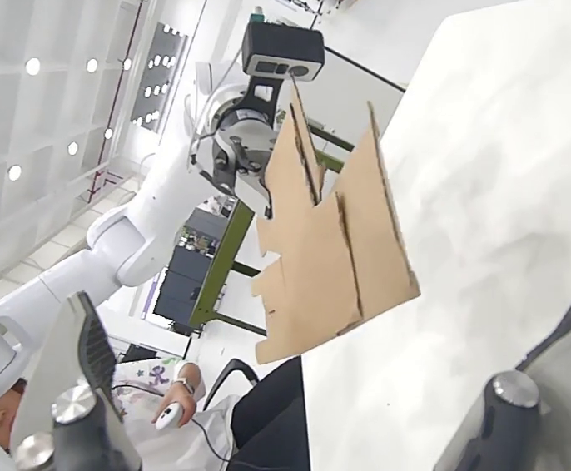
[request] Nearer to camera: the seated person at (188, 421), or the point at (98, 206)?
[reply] The seated person at (188, 421).
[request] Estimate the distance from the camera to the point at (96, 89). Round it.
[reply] Approx. 6.0m.
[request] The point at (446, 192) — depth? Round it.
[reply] Approx. 0.4m.
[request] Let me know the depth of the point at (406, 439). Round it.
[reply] Approx. 0.3m.
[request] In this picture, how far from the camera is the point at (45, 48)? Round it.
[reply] Approx. 4.9m.
